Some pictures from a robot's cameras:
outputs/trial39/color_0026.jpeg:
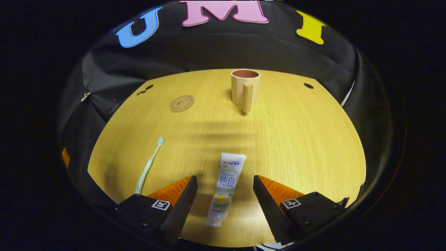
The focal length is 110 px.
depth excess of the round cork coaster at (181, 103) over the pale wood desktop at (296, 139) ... 12.5cm
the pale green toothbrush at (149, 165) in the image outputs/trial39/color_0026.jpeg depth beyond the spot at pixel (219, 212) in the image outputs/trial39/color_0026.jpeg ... 7.8cm
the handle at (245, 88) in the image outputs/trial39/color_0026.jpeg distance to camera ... 21.8cm
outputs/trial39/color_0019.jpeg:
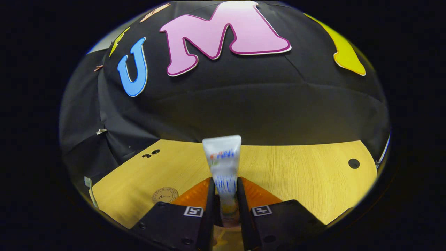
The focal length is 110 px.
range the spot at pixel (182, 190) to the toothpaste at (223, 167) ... 21.8cm
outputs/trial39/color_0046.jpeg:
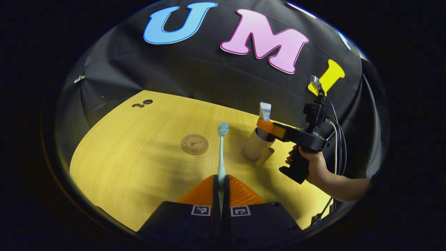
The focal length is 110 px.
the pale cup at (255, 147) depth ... 32.0cm
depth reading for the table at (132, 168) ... 20.9cm
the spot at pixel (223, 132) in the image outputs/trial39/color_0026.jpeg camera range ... 25.5cm
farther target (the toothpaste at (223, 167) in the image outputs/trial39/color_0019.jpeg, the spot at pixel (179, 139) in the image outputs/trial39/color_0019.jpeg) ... The spot at pixel (179, 139) in the image outputs/trial39/color_0019.jpeg
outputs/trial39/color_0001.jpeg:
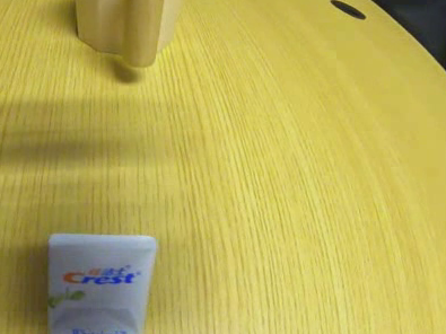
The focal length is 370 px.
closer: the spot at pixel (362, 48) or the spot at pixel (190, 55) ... The spot at pixel (190, 55)
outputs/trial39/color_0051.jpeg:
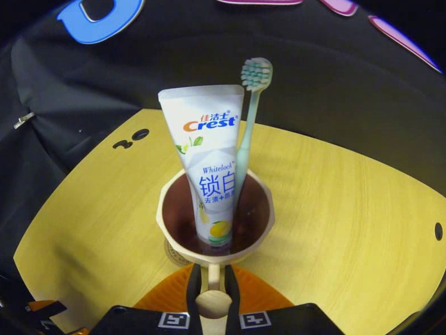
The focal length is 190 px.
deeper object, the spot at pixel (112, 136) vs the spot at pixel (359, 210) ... The spot at pixel (112, 136)
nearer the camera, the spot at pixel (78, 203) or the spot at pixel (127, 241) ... The spot at pixel (127, 241)
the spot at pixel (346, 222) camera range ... 22.8cm
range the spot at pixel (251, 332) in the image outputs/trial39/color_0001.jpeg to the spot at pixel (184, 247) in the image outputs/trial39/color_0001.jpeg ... 5.6cm
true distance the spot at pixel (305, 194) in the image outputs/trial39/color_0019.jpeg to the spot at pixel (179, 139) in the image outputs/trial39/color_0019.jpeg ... 57.7cm
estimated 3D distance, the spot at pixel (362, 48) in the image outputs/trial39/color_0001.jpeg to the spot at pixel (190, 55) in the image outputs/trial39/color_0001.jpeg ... 24.2cm
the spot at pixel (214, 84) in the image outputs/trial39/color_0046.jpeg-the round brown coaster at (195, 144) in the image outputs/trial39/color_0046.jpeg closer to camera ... The round brown coaster at (195, 144) in the image outputs/trial39/color_0046.jpeg
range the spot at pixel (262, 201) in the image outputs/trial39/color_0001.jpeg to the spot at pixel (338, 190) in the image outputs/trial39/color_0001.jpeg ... 6.0cm
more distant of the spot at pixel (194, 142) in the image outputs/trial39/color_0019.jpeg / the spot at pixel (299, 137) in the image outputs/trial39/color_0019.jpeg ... The spot at pixel (194, 142) in the image outputs/trial39/color_0019.jpeg
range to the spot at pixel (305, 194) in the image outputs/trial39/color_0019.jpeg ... 14.5cm
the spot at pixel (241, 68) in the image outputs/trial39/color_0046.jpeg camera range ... 42.1cm
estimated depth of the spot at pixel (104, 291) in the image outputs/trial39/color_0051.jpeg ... 18.7cm
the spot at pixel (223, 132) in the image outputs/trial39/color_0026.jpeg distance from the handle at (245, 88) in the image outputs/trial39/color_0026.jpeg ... 11.9cm
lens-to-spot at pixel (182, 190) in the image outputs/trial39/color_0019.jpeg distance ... 24.2cm
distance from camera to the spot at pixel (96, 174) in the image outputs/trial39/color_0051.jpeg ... 39.9cm
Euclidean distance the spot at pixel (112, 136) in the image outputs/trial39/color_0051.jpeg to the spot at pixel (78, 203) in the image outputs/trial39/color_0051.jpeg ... 28.1cm
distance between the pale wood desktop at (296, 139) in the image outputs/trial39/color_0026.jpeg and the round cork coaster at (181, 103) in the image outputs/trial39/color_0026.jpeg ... 35.7cm
